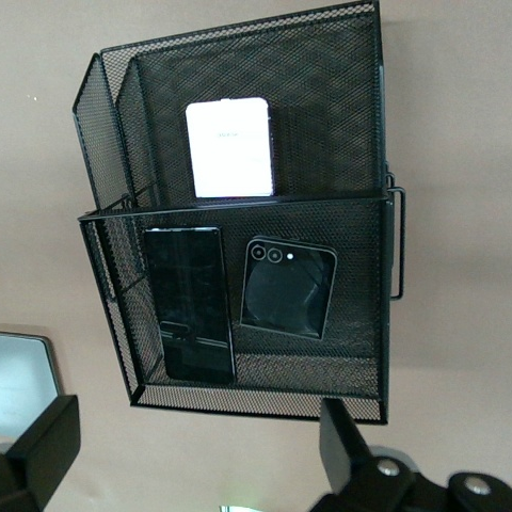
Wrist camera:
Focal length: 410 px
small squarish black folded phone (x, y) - (286, 286)
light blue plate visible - N.
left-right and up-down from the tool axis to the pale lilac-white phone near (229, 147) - 0.012 m to the right, 0.132 m up.
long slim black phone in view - Y.
